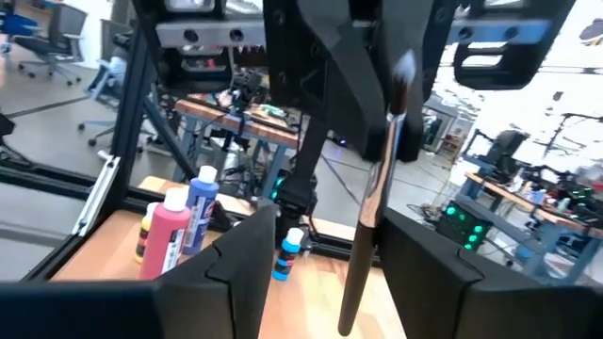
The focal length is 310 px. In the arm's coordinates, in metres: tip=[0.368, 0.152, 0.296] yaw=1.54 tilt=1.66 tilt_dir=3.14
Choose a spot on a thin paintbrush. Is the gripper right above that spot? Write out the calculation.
Thin paintbrush: pixel (373, 205)
Spot straight below the gripper: (329, 219)
Gap right in the image ~ 0.007 m
Gap up in the image ~ -0.014 m, after correcting for the viewing angle (in raw pixels, the point is above the landing spot)
Image right, in the arm's axes = (cos(yaw), sin(yaw)) = (cos(1.54), sin(1.54)) = (0.031, 1.000)
Image up, in the arm's axes = (-sin(yaw), cos(yaw)) = (-1.000, 0.031)
Move = gap right * image right + gap up * image up = 0.007 * (0.031, 1.000) + (-0.014) * (-1.000, 0.031) = (0.014, 0.007) m
Target = tip + move = (0.368, 0.152) + (0.014, 0.007) = (0.382, 0.159) m
Distance to move = sqrt(0.014**2 + 0.007**2) = 0.016 m
Lined up (within 0.02 m)? 0.016 < 0.02, so yes
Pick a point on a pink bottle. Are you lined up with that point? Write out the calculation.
Pink bottle: pixel (172, 215)
Spot straight below the gripper: (329, 219)
Gap right in the image ~ -0.136 m
Gap up in the image ~ 0.277 m
Image right, in the arm's axes = (cos(yaw), sin(yaw)) = (cos(1.54), sin(1.54)) = (0.031, 1.000)
Image up, in the arm's axes = (-sin(yaw), cos(yaw)) = (-1.000, 0.031)
Move = gap right * image right + gap up * image up = -0.136 * (0.031, 1.000) + 0.277 * (-1.000, 0.031) = (-0.281, -0.127) m
Target = tip + move = (0.368, 0.152) + (-0.281, -0.127) = (0.087, 0.025) m
Distance to move = sqrt((-0.281)**2 + (-0.127)**2) = 0.308 m
Lined up (within 0.02 m)? 0.308 >= 0.02, so no
